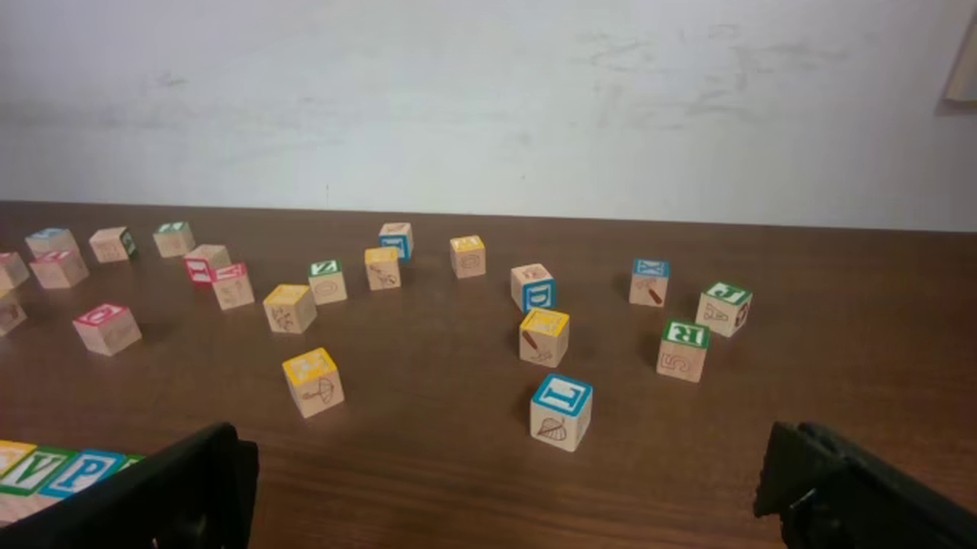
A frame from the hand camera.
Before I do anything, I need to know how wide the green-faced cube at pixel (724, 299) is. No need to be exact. Somewhere near 4 cm.
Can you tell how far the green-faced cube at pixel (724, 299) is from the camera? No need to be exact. I'd say 41 cm.
